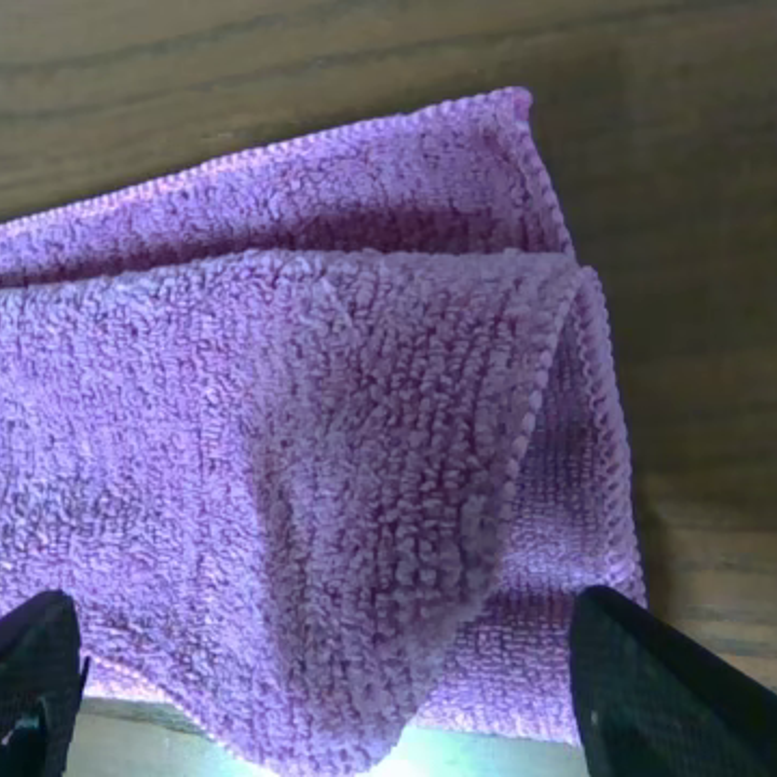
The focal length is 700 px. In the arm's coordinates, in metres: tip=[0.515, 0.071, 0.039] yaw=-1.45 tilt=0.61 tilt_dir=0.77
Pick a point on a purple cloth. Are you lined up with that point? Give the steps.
Purple cloth: pixel (219, 400)
Going straight down, the gripper lands at: (332, 629)
Offset right in the image ≈ -0.027 m
Offset up in the image ≈ 0.034 m
Image right, in the arm's axes = (cos(yaw), sin(yaw)) = (cos(-1.45), sin(-1.45)) = (0.121, -0.993)
Image up, in the arm's axes = (-sin(yaw), cos(yaw)) = (0.993, 0.121)
Move = offset right * image right + offset up * image up = -0.027 * (0.121, -0.993) + 0.034 * (0.993, 0.121) = (0.030, 0.031) m
Target = tip + move = (0.515, 0.071) + (0.030, 0.031) = (0.545, 0.102) m
Length of the move = sqrt(0.030^2 + 0.031^2) = 0.043 m
Lined up (within 0.02 m)? 0.043 >= 0.02, so no
